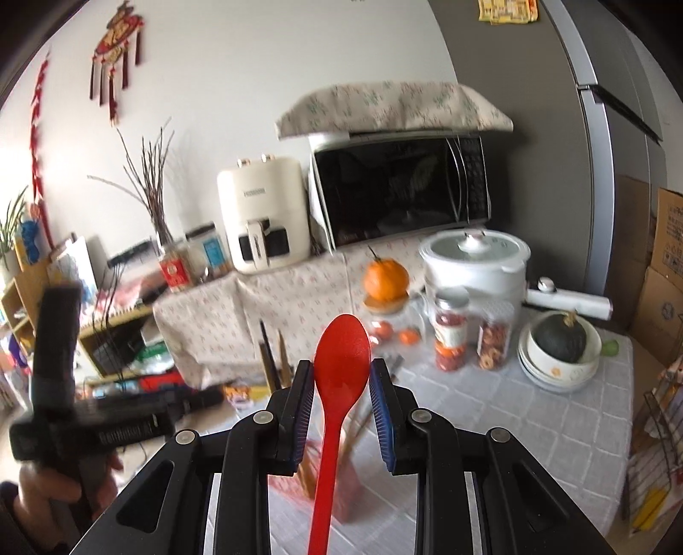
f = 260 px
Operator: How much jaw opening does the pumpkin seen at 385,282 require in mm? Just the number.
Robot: 77
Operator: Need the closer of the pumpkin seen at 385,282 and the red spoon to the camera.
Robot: red spoon
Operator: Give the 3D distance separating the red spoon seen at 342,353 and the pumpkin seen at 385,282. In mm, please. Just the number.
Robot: 328
